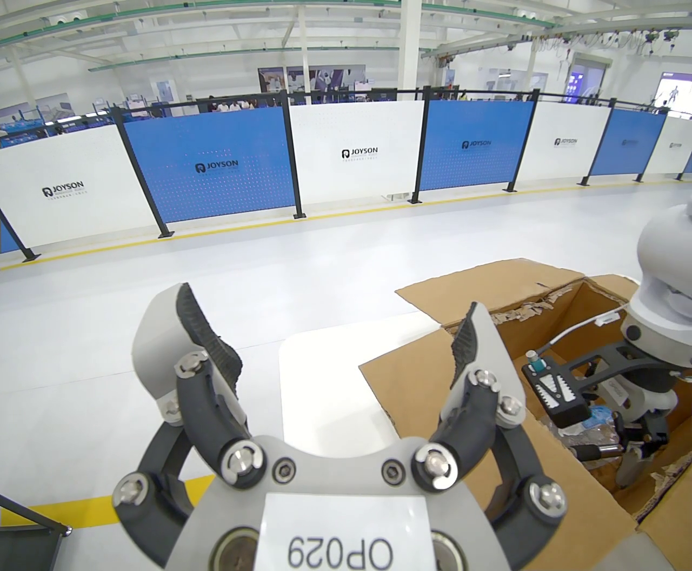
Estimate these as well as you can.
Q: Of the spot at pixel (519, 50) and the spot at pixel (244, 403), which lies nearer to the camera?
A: spot at pixel (244, 403)
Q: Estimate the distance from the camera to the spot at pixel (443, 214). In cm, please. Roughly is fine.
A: 286
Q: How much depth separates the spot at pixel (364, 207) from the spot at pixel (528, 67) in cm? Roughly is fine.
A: 416
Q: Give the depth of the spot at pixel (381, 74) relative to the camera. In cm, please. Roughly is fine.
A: 756
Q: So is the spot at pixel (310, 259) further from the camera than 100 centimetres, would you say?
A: Yes
